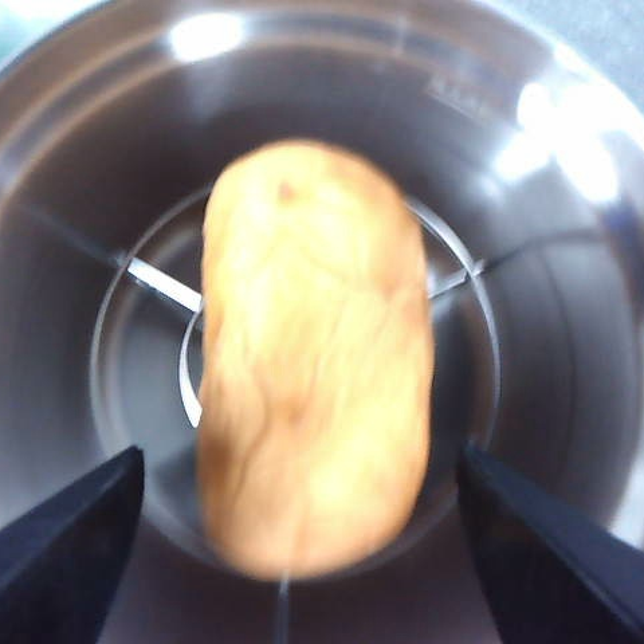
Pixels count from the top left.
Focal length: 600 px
(1) Depth of the potato near <314, 404> from the viewer in cm? Number only.
Solution: 11
(2) How much up-down offset separates the potato near <314, 404> from the TCP's approach line in the tool frame in cm? Number only. Count down as positive.
Solution: -2
